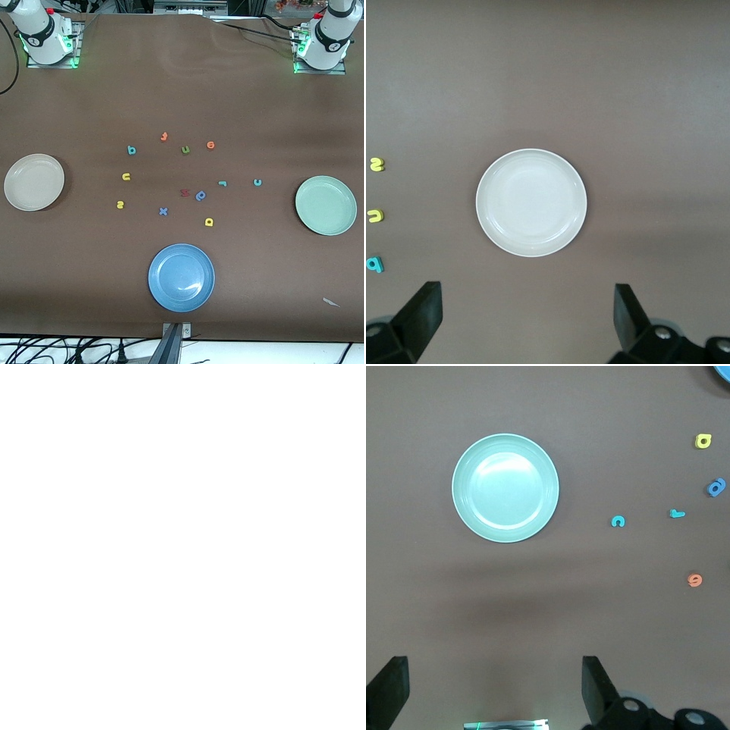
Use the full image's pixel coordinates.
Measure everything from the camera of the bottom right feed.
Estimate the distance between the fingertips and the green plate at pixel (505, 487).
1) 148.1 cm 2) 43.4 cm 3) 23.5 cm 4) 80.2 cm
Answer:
2
